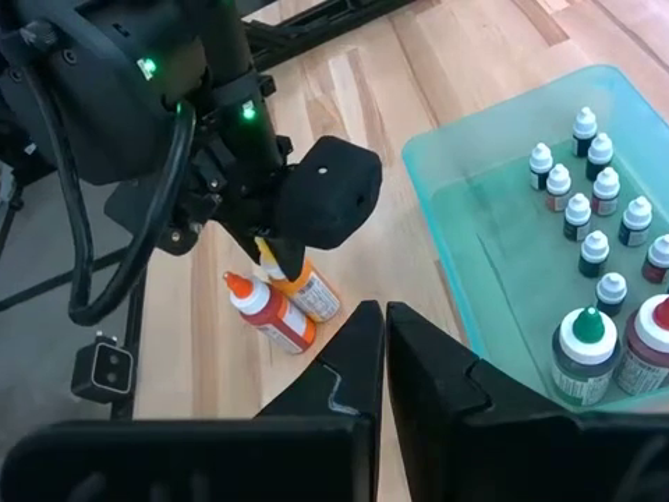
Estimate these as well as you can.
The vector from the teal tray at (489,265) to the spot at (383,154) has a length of eighteen centimetres.
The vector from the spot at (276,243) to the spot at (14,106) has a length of sixteen centimetres.
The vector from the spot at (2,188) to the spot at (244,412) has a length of two hundred ninety-three centimetres.
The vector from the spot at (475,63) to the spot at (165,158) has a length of forty-three centimetres.
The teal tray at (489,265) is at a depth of thirty-eight centimetres.
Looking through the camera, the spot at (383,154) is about fifty centimetres away.
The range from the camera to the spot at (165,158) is twenty centimetres.
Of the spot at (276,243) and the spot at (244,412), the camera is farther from the spot at (244,412).
